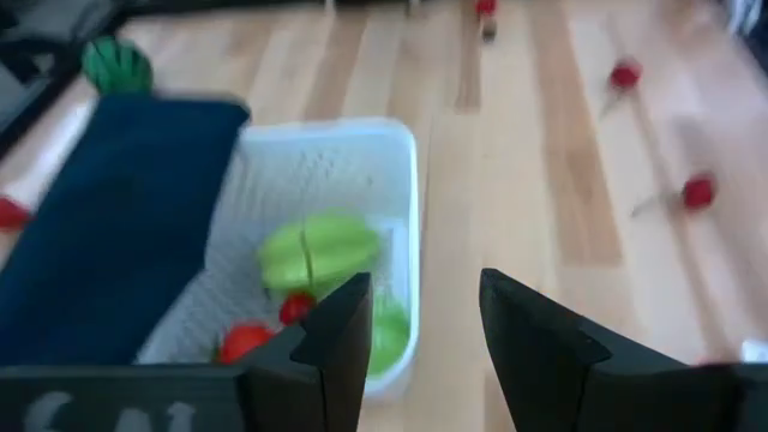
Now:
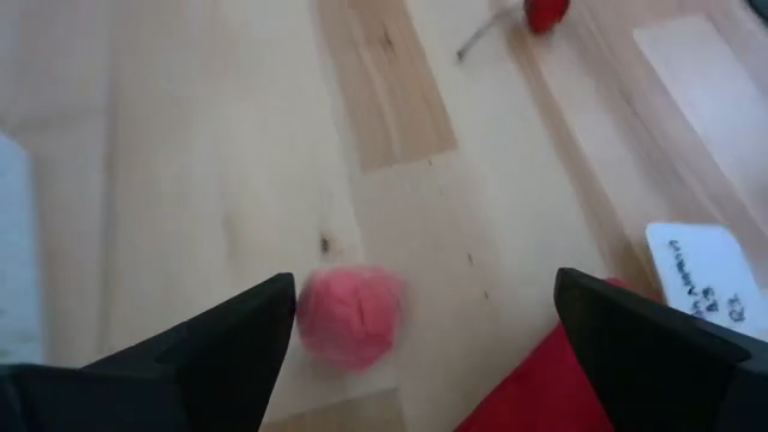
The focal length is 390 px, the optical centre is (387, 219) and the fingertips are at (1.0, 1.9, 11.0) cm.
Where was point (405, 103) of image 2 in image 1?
[594, 234]
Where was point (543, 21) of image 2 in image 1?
[694, 202]
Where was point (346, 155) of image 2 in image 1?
[555, 253]
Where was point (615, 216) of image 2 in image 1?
[721, 330]
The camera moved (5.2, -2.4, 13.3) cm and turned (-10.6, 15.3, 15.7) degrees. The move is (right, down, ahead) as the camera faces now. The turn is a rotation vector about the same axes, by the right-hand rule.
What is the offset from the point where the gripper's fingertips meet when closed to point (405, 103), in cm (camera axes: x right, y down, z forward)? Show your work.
Same point in image 1: (594, 234)
Lens distortion: small
With the camera's turn undone = (594, 234) rotated by (10.6, -15.3, -15.7) degrees = (466, 125)
Parallax in x = 466 - 405 = 61 px
Pixels from centre = 466 - 387 = 79 px
Depth = (focal length * move right - pixels from centre * move ahead) / parallax = (390 * 5.2 - 79 * 13.3) / 61 = (2028 - 1050.7) / 61 = 977.3 / 61 = 16.0 cm
Right of the camera = (x - centre x) * depth / focal length = (405 - 387) * 16.0 / 390 = 0.7 cm
Down from the camera = (y - centre y) * depth / focal length = (103 - 219) * 16.0 / 390 = -4.8 cm
From the fingertips = (right, down, depth) - fingertips = (0.7, -4.8, 16.0) - (1.0, 1.9, 11.0) = (-0.3, -6.7, 5.0) cm
Would the fingertips close on that exact spot? no
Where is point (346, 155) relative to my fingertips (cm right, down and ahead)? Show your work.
Same point in image 1: (555, 253)
Lens distortion: small
With the camera's turn undone = (555, 253) rotated by (10.6, -15.3, -15.7) degrees = (437, 151)
Parallax in x = 437 - 346 = 91 px
Pixels from centre = 437 - 387 = 50 px
Depth = (focal length * move right - pixels from centre * move ahead) / parallax = (390 * 5.2 - 50 * 13.3) / 91 = (2028 - 665) / 91 = 1363 / 91 = 15.0 cm
Right of the camera = (x - centre x) * depth / focal length = (346 - 387) * 15.0 / 390 = -1.6 cm
Down from the camera = (y - centre y) * depth / focal length = (155 - 219) * 15.0 / 390 = -2.5 cm
From the fingertips = (right, down, depth) - fingertips = (-1.6, -2.5, 15.0) - (1.0, 1.9, 11.0) = (-2.6, -4.4, 4.0) cm
Would the fingertips close on that exact spot? no
